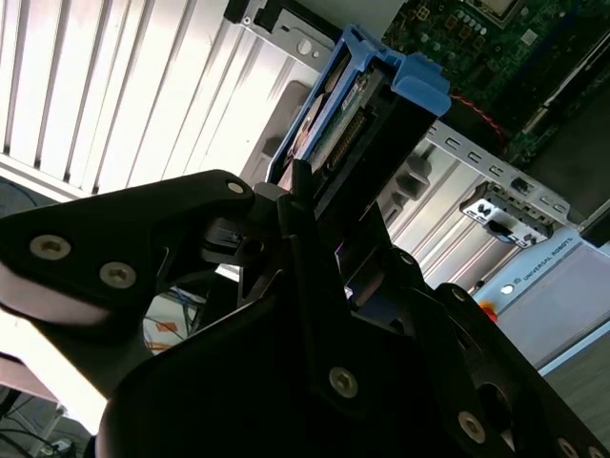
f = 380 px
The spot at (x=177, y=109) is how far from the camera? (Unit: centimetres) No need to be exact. 46 centimeters.
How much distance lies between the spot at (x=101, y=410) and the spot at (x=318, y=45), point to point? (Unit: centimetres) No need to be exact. 25 centimeters.
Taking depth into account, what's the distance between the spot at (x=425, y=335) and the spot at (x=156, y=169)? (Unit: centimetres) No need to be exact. 48 centimeters.
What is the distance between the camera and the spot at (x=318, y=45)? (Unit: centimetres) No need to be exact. 25 centimeters.
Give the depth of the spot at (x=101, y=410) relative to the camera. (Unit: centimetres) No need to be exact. 6 centimeters.
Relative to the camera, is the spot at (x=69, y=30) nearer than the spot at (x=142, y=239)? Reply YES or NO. NO.
